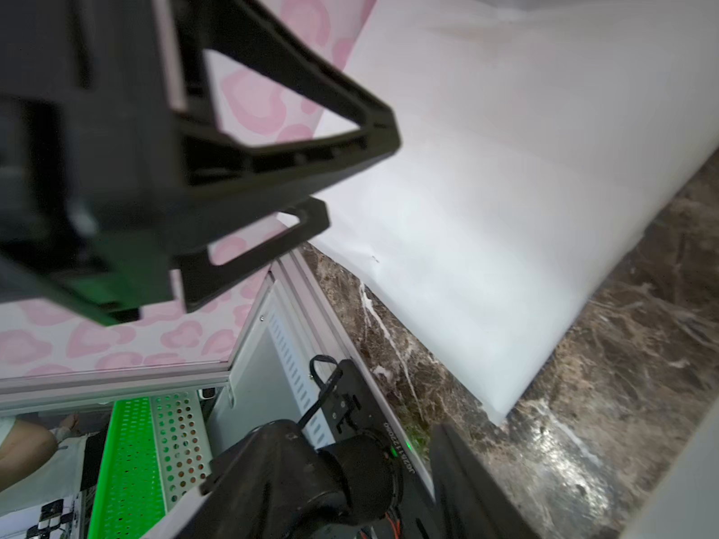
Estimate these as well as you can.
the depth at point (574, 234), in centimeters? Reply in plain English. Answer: In this image, the depth of point (574, 234) is roughly 18.8 centimeters.
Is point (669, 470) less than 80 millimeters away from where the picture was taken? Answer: No.
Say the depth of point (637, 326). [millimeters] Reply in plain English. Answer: The depth of point (637, 326) is 179 millimeters.
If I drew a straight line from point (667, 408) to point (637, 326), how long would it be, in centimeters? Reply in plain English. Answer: In the real scene, point (667, 408) and point (637, 326) are separated by 4.1 centimeters, point to point.
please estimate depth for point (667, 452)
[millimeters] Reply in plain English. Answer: Point (667, 452) appears at a camera distance of 165 millimeters.
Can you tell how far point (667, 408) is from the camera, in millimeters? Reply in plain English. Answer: The depth of point (667, 408) is 167 millimeters.
